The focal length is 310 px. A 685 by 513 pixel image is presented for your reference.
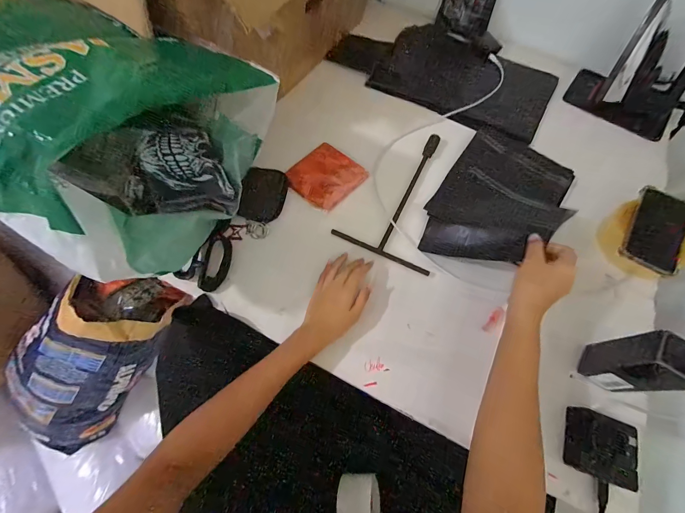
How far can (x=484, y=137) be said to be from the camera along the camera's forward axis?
0.669m

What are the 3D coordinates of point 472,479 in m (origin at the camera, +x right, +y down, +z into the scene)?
(0.138, 0.237, 0.328)

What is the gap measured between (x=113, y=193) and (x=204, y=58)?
239 millimetres

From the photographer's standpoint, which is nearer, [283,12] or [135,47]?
[135,47]

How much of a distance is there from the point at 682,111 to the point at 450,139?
1.727ft

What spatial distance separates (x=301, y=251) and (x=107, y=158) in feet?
0.987

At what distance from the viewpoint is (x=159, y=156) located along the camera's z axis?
0.444 meters

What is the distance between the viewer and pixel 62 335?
0.708 metres

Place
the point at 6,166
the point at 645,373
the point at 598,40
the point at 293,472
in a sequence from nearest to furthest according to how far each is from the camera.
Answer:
the point at 6,166, the point at 645,373, the point at 293,472, the point at 598,40

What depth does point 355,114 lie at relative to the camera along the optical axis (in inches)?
26.41

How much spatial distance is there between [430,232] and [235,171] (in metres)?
0.337

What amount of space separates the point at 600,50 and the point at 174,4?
960 mm

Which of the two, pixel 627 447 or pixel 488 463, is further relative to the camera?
pixel 627 447

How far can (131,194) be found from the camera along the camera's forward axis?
1.476 feet

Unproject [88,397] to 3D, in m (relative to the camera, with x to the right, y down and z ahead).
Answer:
(-0.681, 0.377, 0.828)

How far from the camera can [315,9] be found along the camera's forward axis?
61.7cm

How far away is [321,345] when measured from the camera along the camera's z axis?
43.4 centimetres

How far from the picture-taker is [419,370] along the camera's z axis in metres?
0.455

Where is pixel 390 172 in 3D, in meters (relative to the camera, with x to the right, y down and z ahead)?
(0.094, -0.163, 0.602)

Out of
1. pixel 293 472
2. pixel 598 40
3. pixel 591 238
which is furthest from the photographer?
pixel 598 40

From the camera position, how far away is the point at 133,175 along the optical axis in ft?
1.442

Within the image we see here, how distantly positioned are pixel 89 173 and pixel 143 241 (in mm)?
109
